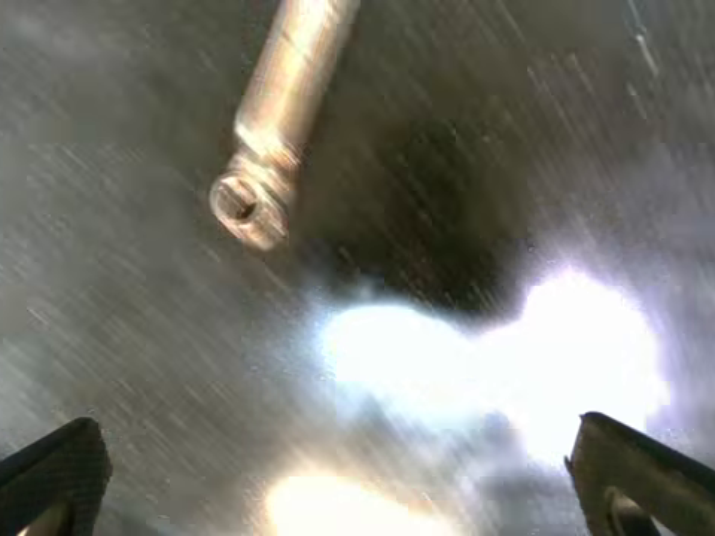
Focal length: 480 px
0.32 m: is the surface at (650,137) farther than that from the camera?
No.

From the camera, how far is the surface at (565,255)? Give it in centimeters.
Around 16.2 cm.

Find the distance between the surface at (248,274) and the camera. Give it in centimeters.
Around 18.2 cm.

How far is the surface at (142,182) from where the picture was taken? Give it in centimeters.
Around 18.1 cm.

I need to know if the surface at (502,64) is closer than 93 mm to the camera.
No.

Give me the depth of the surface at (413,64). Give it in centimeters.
Around 15.6 cm.

